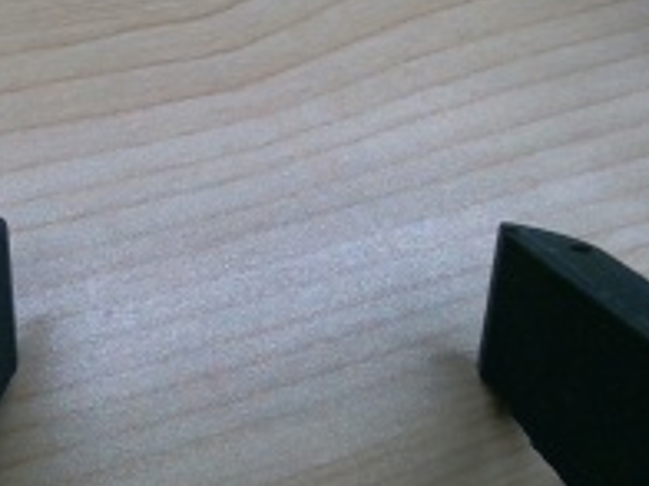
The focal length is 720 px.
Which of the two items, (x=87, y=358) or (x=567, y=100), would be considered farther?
(x=567, y=100)

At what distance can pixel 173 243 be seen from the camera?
0.381 feet

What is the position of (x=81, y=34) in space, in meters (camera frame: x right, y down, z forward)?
(-0.047, -0.040, 0.132)

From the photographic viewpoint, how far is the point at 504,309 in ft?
0.306

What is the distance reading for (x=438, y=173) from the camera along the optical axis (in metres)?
0.132

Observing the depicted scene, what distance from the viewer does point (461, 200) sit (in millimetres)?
130

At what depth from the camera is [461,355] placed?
11.7 centimetres

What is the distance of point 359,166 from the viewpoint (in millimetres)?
130

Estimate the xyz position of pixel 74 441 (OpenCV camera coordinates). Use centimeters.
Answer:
(-3.6, 2.9, 9.9)

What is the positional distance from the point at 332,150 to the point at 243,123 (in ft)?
0.055

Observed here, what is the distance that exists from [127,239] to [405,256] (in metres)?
0.046

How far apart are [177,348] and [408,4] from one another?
0.086 metres

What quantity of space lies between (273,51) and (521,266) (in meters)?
0.070

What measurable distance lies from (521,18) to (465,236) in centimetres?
5.3

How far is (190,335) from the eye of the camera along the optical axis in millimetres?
110

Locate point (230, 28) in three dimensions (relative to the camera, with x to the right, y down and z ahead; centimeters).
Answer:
(-1.9, -4.2, 13.9)

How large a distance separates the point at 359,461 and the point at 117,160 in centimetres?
6.3

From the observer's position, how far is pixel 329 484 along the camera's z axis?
0.104 meters

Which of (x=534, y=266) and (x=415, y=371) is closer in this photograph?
(x=534, y=266)

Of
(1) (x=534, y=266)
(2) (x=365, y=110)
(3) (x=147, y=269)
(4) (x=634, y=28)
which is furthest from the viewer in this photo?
(4) (x=634, y=28)

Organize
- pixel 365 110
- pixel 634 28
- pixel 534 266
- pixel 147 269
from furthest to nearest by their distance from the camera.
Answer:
pixel 634 28 > pixel 365 110 > pixel 147 269 > pixel 534 266

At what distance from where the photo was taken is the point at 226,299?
0.373ft

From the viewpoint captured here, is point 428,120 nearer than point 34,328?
No
